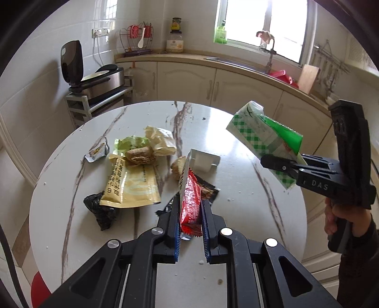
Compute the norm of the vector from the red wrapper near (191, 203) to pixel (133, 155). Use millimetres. That's roughly 155 millimetres.
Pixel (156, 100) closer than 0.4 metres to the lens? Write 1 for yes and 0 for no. 0
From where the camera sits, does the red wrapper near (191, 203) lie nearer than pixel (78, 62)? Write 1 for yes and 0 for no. 1
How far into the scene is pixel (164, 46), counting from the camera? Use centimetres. Roughly 108.2 centimetres from the viewpoint.
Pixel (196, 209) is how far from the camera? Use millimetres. The depth is 110 millimetres.
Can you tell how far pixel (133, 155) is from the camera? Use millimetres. Roughly 231 millimetres from the viewpoint.
